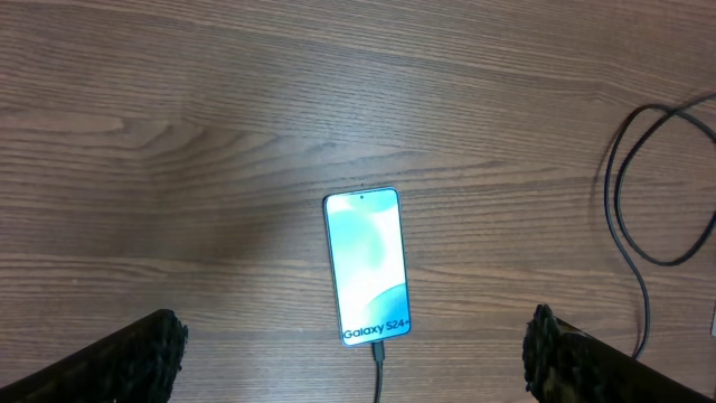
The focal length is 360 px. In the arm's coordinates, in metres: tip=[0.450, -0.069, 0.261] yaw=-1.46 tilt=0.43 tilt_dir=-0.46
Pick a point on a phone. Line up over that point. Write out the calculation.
Phone: pixel (361, 212)
Where the gripper would land: (290, 211)
Error right in the image ≈ 0.068 m
Error up in the image ≈ -0.001 m
Image right, in the arm's axes = (cos(yaw), sin(yaw)) = (cos(-1.46), sin(-1.46)) = (0.111, -0.994)
Image up, in the arm's axes = (-sin(yaw), cos(yaw)) = (0.994, 0.111)
Move = error right * image right + error up * image up = 0.068 * (0.111, -0.994) + (-0.001) * (0.994, 0.111) = (0.007, -0.068) m
Goal = tip + move = (0.450, -0.069) + (0.007, -0.068) = (0.457, -0.137) m
Length of the move = sqrt(0.007^2 + (-0.068)^2) = 0.068 m
Already lined up (within 0.02 m)? 0.068 >= 0.02, so no
